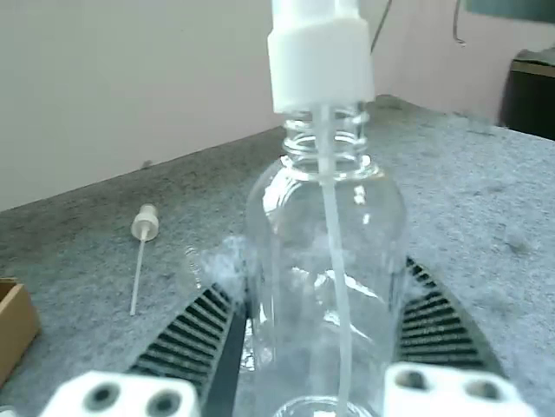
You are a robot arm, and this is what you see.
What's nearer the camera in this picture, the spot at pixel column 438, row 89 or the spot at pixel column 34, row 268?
the spot at pixel column 34, row 268
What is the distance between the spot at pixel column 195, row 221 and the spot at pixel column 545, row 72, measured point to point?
around 1046 millimeters
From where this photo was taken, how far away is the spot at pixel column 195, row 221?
around 393 millimeters
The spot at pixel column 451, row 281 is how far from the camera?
around 312 millimeters
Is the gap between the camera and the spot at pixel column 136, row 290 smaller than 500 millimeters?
yes
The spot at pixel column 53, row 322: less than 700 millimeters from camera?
yes
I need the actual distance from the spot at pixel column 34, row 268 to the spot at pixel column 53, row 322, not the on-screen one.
around 75 millimeters
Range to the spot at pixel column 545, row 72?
around 1001 millimeters
